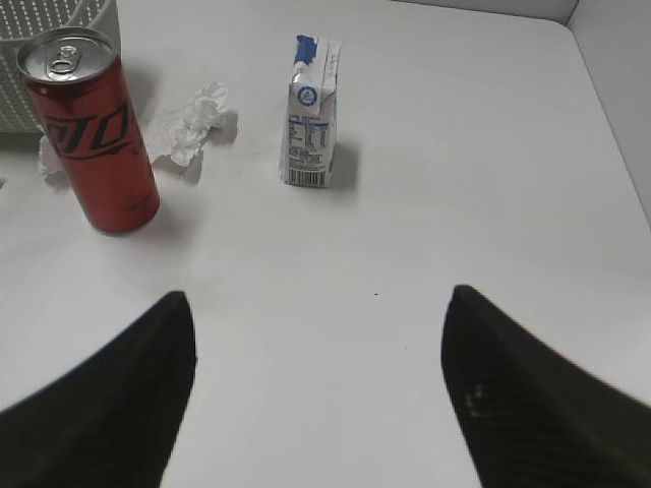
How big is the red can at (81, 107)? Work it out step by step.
Physical span ≈ 14.2 cm
Endpoints: (59, 29), (118, 232)
Span in pixels = sqrt((118 - 59)^2 + (232 - 29)^2) = 211 px
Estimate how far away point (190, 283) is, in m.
0.36
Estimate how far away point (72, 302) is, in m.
0.34
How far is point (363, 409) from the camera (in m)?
0.31
